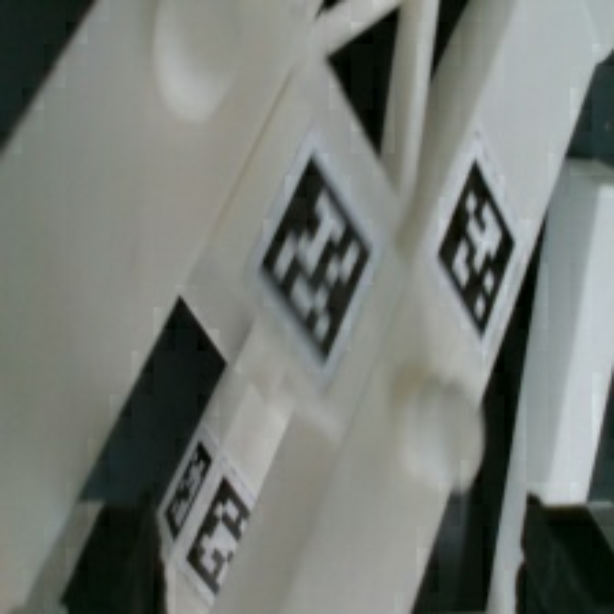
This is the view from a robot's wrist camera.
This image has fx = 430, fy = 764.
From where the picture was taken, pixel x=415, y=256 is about 14.0 centimetres away.
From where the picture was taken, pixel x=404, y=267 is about 13.8 centimetres away.
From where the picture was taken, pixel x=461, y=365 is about 14.8 centimetres away.
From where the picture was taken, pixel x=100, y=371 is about 9.9 centimetres away.
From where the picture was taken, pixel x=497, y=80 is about 15.4 centimetres away.
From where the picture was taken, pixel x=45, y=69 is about 17.1 centimetres away.
